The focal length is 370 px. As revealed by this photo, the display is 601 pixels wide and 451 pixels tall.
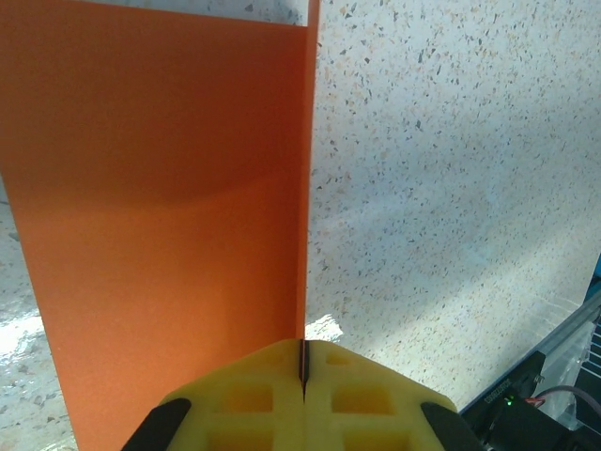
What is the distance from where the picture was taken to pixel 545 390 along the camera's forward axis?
519mm

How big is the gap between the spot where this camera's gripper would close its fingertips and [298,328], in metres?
0.089

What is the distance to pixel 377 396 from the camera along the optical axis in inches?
2.72

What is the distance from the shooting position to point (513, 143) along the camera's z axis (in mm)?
249

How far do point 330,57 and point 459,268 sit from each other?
0.186 metres

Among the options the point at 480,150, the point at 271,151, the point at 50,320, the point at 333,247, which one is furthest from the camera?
the point at 480,150

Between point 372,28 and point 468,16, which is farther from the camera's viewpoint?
point 468,16

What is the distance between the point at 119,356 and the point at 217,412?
91 millimetres

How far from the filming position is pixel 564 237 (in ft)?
1.224

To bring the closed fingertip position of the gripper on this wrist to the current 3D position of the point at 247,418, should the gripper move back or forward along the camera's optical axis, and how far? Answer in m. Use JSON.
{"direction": "back", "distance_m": 0.035}

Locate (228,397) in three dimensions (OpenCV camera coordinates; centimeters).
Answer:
(-1.4, 3.3, 6.9)

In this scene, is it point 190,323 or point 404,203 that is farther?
point 404,203

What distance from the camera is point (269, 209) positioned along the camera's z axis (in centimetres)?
14.9

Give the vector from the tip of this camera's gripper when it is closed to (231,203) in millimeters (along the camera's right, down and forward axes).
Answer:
(-27, -42, 46)

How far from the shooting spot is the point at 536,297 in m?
0.385

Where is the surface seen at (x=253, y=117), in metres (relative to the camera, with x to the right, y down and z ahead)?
(-0.017, -0.039, 0.133)

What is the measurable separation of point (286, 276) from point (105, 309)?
0.243ft

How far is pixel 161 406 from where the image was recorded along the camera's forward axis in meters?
0.061

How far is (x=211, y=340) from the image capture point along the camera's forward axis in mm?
154

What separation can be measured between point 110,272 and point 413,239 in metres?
0.163

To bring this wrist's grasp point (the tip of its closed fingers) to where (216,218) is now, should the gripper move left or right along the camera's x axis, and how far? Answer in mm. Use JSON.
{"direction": "left", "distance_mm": 33}

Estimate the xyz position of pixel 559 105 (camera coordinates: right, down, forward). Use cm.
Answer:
(19.4, -8.9, 27.1)

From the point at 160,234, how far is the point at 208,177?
2.6cm

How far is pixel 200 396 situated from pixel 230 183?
0.281 feet

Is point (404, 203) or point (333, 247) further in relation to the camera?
point (404, 203)

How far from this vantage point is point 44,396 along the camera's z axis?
0.124m

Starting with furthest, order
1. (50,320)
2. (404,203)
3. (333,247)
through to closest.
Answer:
(404,203) → (333,247) → (50,320)
